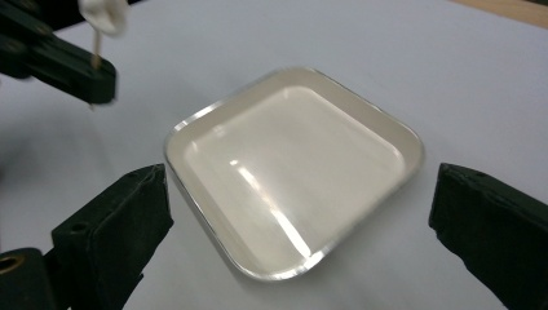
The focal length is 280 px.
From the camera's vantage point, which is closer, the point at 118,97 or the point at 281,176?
the point at 281,176

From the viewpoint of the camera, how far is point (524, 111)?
22.1 cm

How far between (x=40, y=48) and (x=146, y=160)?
105 mm

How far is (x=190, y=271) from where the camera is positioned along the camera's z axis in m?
0.172

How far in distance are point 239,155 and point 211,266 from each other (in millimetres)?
86

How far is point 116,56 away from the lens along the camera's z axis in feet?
1.145

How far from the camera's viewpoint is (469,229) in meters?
0.075

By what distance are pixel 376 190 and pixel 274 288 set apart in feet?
0.300

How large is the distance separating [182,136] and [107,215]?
6.88 inches

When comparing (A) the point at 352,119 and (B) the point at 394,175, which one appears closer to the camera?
(B) the point at 394,175

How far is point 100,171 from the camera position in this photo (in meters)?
0.233

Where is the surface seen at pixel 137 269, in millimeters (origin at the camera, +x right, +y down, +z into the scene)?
(-35, 29, 71)

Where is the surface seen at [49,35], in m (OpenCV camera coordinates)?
(-0.127, -0.068, 0.159)

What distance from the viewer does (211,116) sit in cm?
24.1

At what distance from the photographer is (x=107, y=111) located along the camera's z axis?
282 millimetres

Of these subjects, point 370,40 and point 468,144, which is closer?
point 468,144

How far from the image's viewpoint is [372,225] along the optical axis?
17.7 centimetres

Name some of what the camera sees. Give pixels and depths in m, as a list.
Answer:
- empty tray (188,127): 0.233 m
